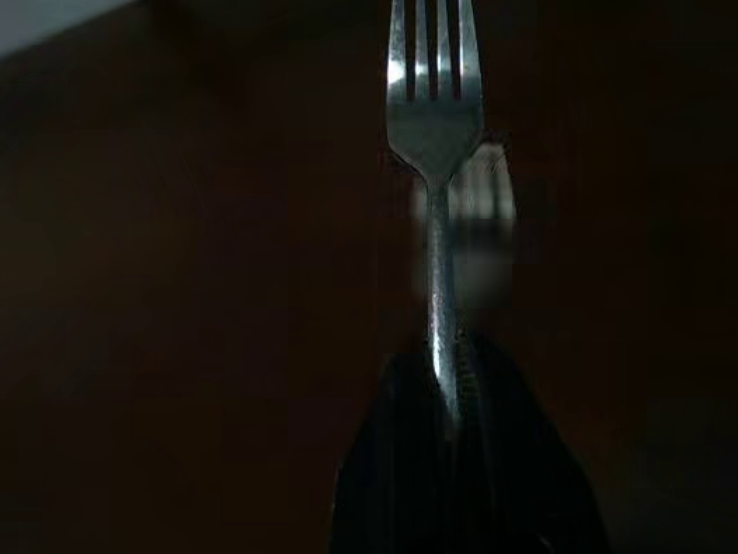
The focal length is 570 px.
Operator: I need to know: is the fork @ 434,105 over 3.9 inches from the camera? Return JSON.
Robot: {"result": true}
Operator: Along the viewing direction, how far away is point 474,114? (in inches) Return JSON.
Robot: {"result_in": 5.0}
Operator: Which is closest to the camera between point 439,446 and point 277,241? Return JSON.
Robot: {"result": "point 439,446"}
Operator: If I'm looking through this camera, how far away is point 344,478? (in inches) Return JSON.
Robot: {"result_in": 2.9}
